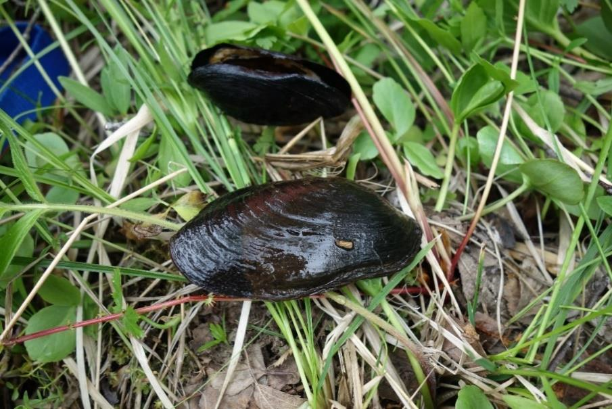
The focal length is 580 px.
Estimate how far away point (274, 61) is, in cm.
27.9
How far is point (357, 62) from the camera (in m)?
0.30
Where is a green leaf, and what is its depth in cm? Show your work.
Position in the image: (394, 105)
Endpoints: (381, 79), (407, 131)
Span in pixels = √((407 − 381)² + (131 − 79)²) = 58 px
Physical span ≈ 2.8 cm
Depth = focal length × physical span ÷ span in pixels = 580 × 2.8 ÷ 58 = 28.0 cm
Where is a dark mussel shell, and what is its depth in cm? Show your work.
Position in the image: (293, 238)
Endpoints: (172, 251), (417, 228)
Span in pixels = √((417 − 172)² + (251 − 228)²) = 246 px
Physical span ≈ 9.9 cm
Depth = focal length × physical span ÷ span in pixels = 580 × 9.9 ÷ 246 = 23.3 cm
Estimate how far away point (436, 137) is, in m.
0.30
